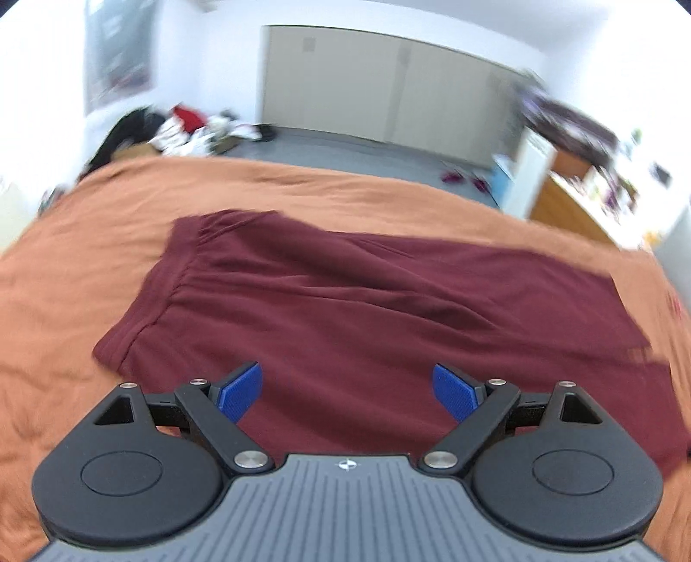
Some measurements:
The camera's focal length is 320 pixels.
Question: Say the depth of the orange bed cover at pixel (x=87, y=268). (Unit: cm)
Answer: 42.3 cm.

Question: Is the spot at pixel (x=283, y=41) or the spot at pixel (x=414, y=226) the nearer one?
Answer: The spot at pixel (x=414, y=226).

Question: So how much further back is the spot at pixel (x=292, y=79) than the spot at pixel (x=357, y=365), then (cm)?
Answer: 223.5 cm.

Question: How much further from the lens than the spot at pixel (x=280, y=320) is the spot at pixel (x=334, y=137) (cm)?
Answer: 257.8 cm.

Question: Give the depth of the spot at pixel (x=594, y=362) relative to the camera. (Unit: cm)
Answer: 41.7 cm.

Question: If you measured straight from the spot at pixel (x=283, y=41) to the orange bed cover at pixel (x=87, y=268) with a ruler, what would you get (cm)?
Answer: 299.3 cm.

